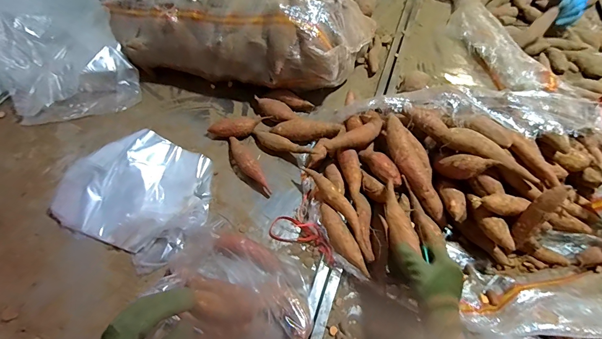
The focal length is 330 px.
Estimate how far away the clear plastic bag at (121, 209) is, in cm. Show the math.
Endpoints: (78, 159), (197, 228)
Actual size ≈ 29.1 cm
Size in the image = √((197 − 78)² + (228 − 159)²) = 138 px
Depth = focal length × actual size / size in the image = 330 × 29.1 / 138 = 69.6 cm
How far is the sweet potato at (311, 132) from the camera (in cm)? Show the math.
Endpoints: (273, 126), (337, 134)
Actual size ≈ 15.2 cm
Size in the image = √((337 − 273)² + (134 − 126)²) = 64 px
Depth = focal length × actual size / size in the image = 330 × 15.2 / 64 = 78.4 cm
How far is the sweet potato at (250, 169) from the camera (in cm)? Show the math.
Endpoints: (229, 138), (271, 194)
Actual size ≈ 16.1 cm
Size in the image = √((271 − 229)² + (194 − 138)²) = 70 px
Depth = focal length × actual size / size in the image = 330 × 16.1 / 70 = 75.9 cm
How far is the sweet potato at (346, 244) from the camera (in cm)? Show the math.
Endpoints: (322, 203), (367, 276)
Actual size ≈ 16.4 cm
Size in the image = √((367 − 322)² + (276 − 203)²) = 86 px
Depth = focal length × actual size / size in the image = 330 × 16.4 / 86 = 62.9 cm
